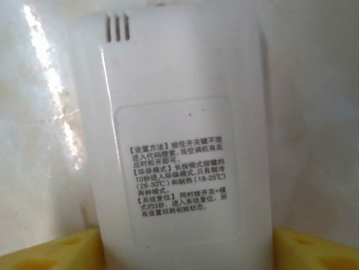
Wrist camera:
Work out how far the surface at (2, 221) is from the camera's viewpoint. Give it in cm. Its depth is about 9.2 cm.
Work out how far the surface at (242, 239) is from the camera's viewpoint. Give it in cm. Its depth is about 7.6 cm.
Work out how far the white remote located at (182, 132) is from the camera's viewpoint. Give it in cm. Its depth is about 7.2 cm.
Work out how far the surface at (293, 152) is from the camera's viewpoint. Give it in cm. Its depth is about 9.2 cm.
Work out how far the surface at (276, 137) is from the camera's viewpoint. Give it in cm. Its depth is about 9.1 cm.
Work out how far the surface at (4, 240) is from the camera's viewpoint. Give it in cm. Its depth is about 9.3 cm.
